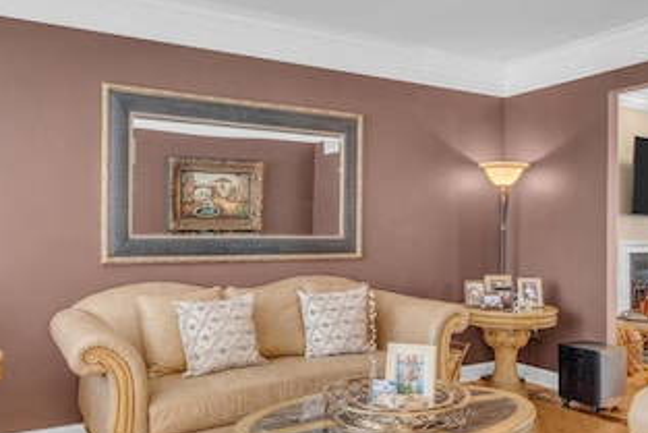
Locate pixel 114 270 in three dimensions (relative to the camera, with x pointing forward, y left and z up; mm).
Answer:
(3869, 1257, -328)

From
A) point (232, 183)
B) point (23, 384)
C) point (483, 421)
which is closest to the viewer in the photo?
point (483, 421)

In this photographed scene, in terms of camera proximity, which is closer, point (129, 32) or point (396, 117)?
point (129, 32)

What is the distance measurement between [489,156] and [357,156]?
137cm

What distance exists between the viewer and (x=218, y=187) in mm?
4206

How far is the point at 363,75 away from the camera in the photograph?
189 inches

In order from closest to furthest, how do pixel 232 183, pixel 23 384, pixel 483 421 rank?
1. pixel 483 421
2. pixel 23 384
3. pixel 232 183

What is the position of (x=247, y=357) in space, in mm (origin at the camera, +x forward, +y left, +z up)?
(3563, 425, -792)

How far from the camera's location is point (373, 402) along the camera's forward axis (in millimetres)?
2558

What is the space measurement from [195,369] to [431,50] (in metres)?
3.05

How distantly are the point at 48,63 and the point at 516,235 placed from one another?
149 inches

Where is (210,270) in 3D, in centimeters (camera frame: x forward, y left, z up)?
(418, 74, -36)

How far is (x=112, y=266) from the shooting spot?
3.86 meters

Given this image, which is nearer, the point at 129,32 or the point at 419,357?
the point at 419,357

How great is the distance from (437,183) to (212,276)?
2016 mm

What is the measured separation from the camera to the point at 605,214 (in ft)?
15.3

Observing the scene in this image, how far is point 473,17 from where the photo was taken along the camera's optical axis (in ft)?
13.8

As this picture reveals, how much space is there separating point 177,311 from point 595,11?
10.5ft

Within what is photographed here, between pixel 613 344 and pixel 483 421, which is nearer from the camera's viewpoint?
pixel 483 421

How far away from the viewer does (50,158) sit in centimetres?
370

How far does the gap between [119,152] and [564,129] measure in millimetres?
3349

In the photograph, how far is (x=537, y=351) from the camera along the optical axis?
5095 millimetres

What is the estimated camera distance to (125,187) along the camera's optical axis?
153 inches
